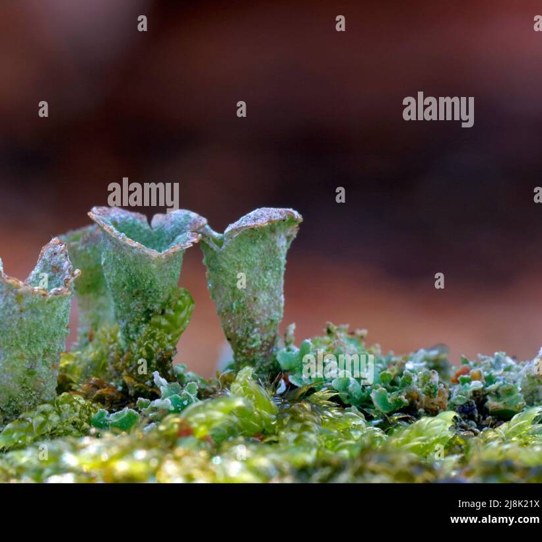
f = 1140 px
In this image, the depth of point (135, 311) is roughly 3.2 in.
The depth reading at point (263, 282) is 3.2 in.
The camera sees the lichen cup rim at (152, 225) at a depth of 3.3 in.
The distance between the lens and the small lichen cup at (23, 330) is 2.9 in.
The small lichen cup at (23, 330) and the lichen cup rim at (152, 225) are 0.6 in apart.
